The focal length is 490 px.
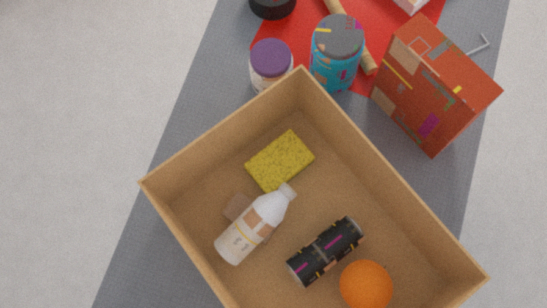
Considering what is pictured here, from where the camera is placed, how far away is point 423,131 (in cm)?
82.0

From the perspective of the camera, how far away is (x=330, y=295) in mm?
800

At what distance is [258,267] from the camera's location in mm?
816

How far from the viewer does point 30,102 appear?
1.61m

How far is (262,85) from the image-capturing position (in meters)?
0.85

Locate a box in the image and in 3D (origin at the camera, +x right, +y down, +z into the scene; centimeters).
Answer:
(430, 85), at (22.9, -9.9, 70.9)

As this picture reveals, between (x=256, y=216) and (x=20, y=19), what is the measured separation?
1.40 metres

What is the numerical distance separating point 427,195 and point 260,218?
0.988 feet

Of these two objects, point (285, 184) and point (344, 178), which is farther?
point (344, 178)

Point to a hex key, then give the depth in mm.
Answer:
(480, 47), 926 mm

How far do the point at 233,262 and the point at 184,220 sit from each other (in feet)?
0.41

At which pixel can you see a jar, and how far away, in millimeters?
[269,63], 822 millimeters

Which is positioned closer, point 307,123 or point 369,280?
point 369,280

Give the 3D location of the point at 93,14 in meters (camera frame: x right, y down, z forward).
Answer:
(-0.629, -0.486, 1.706)

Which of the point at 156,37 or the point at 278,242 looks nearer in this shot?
the point at 278,242

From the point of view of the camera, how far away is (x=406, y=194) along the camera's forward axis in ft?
2.29

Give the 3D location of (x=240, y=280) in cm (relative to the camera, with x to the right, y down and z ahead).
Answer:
(-5.5, 21.0, 81.1)

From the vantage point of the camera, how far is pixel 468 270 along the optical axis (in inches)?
26.80

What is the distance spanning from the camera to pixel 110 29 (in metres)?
1.69

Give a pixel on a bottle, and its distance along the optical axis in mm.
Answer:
(254,224), 764 mm

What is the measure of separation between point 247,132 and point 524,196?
41.58 inches
